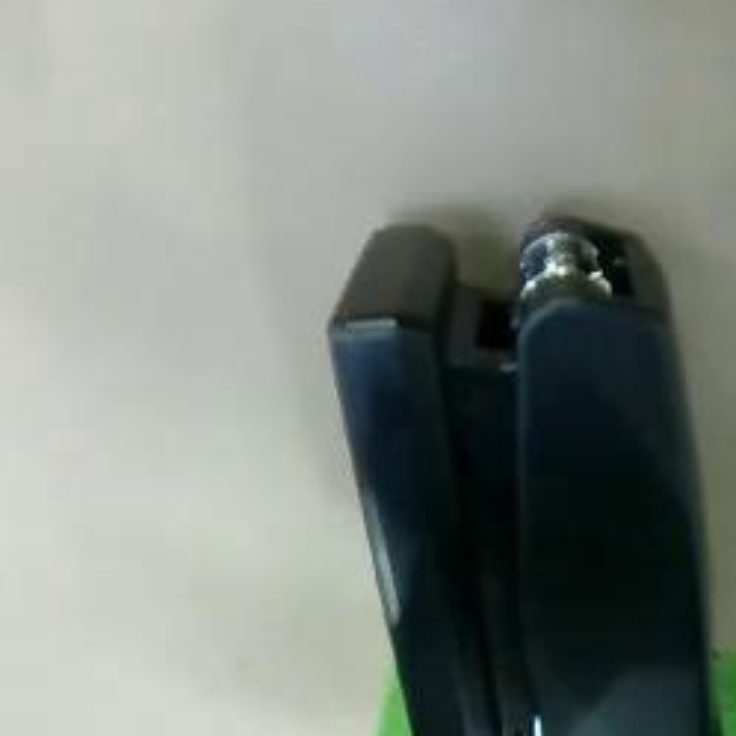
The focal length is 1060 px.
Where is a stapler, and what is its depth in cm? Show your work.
Location: (536, 551)
Edges: (392, 638), (705, 575)
Span in pixels = √((705 - 392)² + (638 - 575)²) = 319 px
True span ≈ 3.4 cm
Depth = focal length · true span / span in pixels = 1060 · 3.4 / 319 = 11.3 cm
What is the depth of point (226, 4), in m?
0.117
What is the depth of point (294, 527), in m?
0.153
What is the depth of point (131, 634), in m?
0.164
